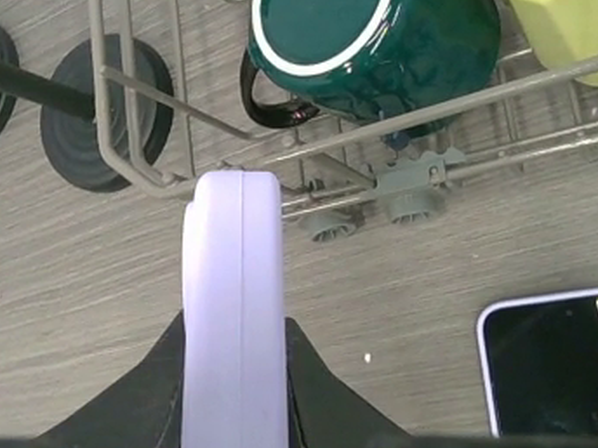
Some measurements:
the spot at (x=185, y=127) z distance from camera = 44cm.
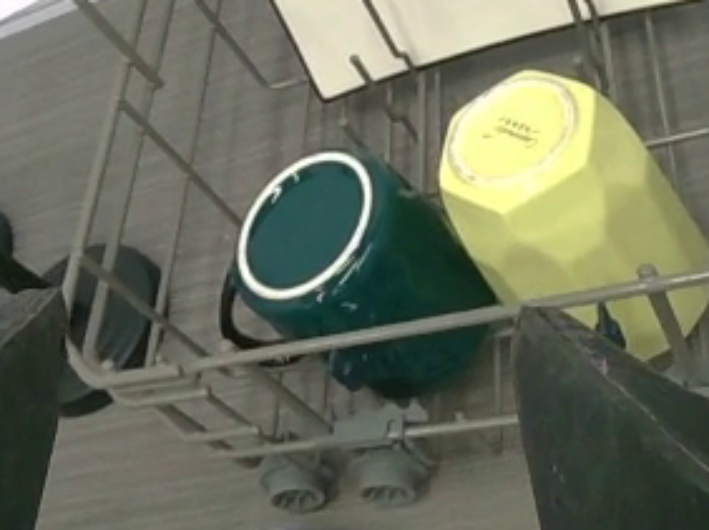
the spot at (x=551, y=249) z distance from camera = 35cm.
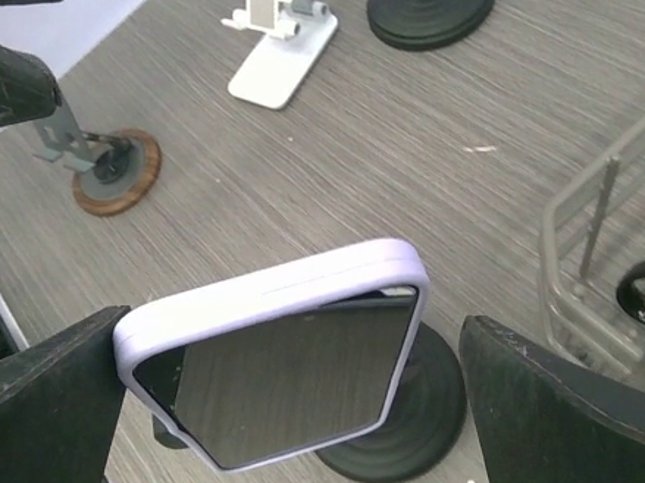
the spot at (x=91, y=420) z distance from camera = 12cm.
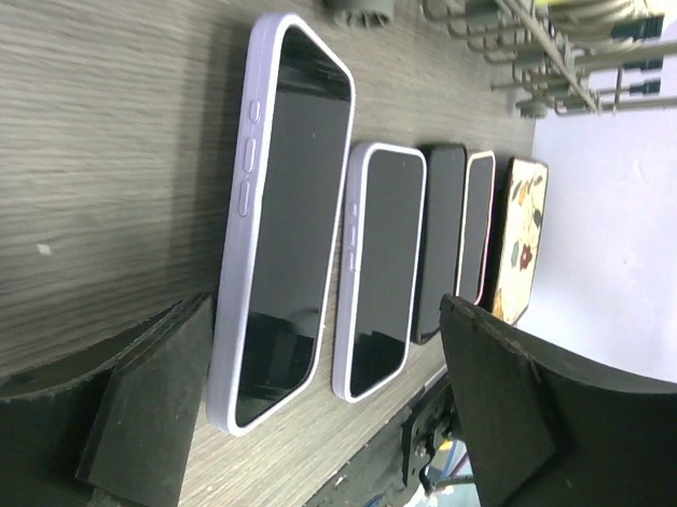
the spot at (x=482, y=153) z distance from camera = 37cm.
